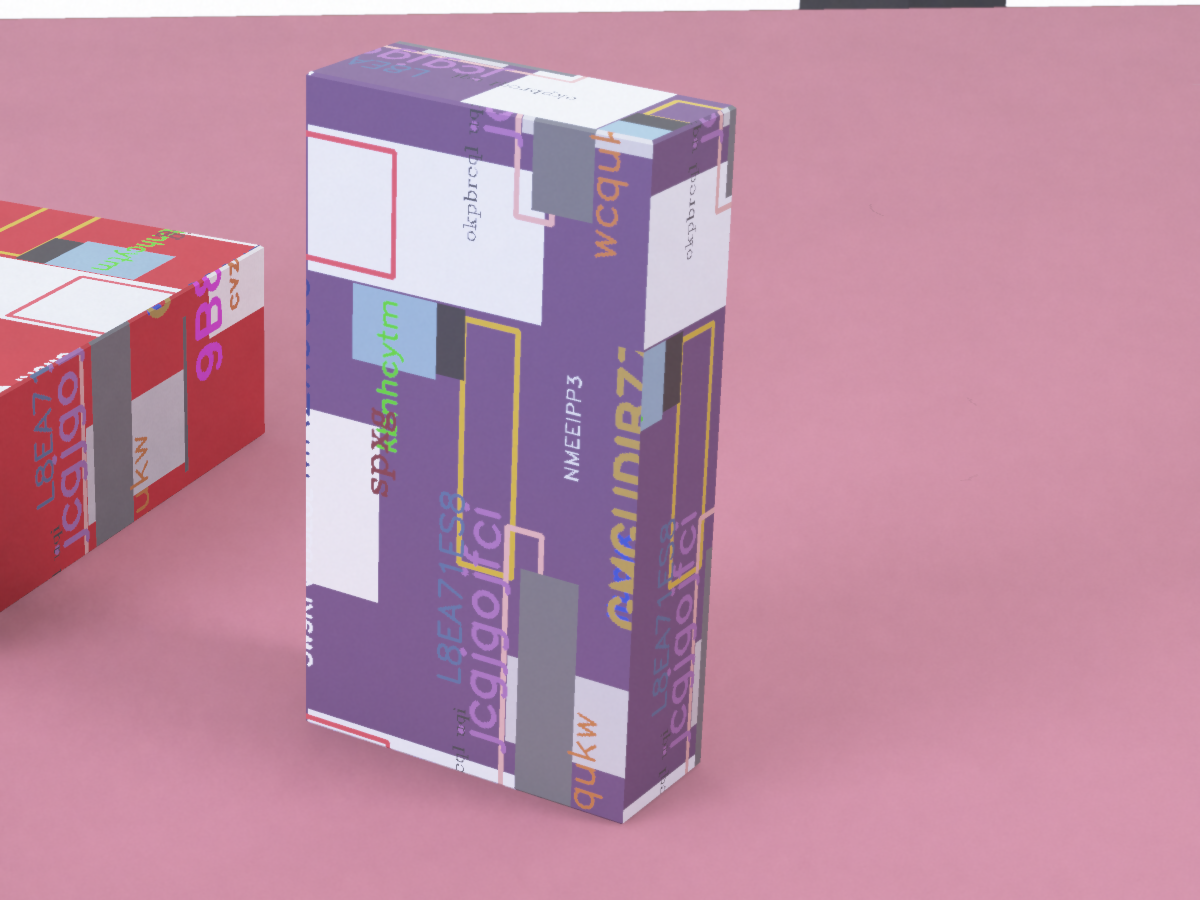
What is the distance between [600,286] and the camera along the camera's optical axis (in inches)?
26.48

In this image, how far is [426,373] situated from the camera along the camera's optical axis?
0.71 metres

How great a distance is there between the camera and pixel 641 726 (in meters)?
0.71

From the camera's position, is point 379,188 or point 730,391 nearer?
point 379,188

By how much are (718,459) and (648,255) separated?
0.28 metres

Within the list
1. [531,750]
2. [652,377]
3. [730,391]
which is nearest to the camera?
[652,377]

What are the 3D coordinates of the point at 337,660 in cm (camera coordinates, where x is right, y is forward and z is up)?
(-6.5, 74.8, -5.2)

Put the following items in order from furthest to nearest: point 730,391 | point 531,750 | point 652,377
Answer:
point 730,391, point 531,750, point 652,377

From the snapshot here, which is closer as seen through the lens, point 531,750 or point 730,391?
point 531,750

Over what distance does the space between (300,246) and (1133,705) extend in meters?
0.44

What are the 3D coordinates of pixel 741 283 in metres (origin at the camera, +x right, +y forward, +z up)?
(0.051, 1.093, 0.060)

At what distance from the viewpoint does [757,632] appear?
820mm

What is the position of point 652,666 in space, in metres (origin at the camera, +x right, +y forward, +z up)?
(0.012, 0.712, -0.051)

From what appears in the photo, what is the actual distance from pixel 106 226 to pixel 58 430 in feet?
0.40

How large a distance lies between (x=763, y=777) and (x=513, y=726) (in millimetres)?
65

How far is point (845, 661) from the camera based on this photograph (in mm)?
805

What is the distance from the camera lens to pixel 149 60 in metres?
1.35

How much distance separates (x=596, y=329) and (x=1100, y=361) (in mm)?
393

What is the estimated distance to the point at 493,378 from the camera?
696 mm

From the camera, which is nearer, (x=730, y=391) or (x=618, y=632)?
(x=618, y=632)

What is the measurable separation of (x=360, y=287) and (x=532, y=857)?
0.457 feet

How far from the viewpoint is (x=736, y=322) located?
105.4cm

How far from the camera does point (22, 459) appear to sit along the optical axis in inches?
31.85
